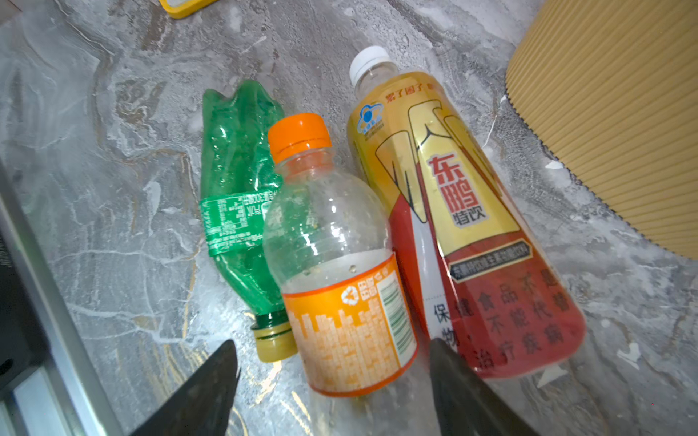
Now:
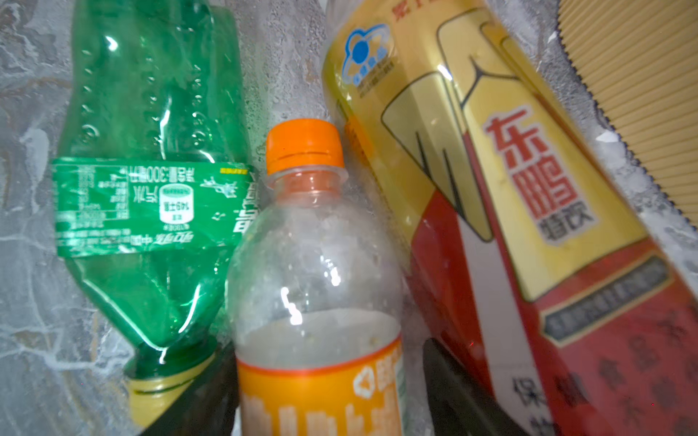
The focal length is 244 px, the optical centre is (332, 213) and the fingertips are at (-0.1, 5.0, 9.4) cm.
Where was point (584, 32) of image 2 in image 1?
[521, 96]
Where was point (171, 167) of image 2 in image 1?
[264, 192]
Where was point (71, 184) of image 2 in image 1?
[215, 211]
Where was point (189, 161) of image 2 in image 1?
[270, 190]
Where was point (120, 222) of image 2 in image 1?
[244, 228]
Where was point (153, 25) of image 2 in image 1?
[247, 117]
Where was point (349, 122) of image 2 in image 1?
[359, 154]
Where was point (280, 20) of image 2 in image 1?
[310, 103]
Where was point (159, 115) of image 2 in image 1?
[251, 166]
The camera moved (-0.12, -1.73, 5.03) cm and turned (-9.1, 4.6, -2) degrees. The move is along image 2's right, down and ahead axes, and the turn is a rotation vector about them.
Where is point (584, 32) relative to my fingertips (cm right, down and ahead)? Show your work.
Match in image 1: (521, 96)
Lens distortion: small
With the camera's turn undone = (521, 96) rotated by (9.1, -4.6, 2) degrees = (511, 60)
Shift in x = 511 − 584 = -73 px
Pixels from centre = 511 − 332 = 179 px
Depth = (focal length × move right − pixels from centre × move ahead) / shift = (244 × (-0.12) − 179 × 5.03) / (-73) = (-29.28 − 900.37) / (-73) = -929.65 / (-73) = 12.7 cm
Right of the camera ≈ 13.2 cm
Down from the camera ≈ -8.8 cm
From the fingertips = (right, down, depth) − fingertips = (13.2, -8.8, 12.7) − (-0.1, 5.0, 9.4) = (13.3, -13.8, 3.3) cm
If I closed now, would that point be between the fingertips? no
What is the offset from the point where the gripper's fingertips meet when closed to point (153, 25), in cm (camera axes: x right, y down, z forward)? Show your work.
Match in image 1: (247, 117)
Lens distortion: small
With the camera's turn undone = (247, 117) rotated by (9.1, -4.6, 2) degrees = (221, 61)
Shift in x = 221 − 153 = 68 px
Pixels from centre = 221 − 332 = -111 px
Depth = (focal length × move right − pixels from centre × move ahead) / shift = (244 × (-0.12) − (-111) × 5.03) / 68 = (-29.28 − (-558.33)) / 68 = 529.05 / 68 = 7.8 cm
Right of the camera ≈ -5.7 cm
Down from the camera ≈ -5.6 cm
From the fingertips = (right, down, depth) − fingertips = (-5.7, -5.6, 7.8) − (-0.1, 5.0, 9.4) = (-5.6, -10.6, -1.6) cm
If I closed now, would that point be between the fingertips? no
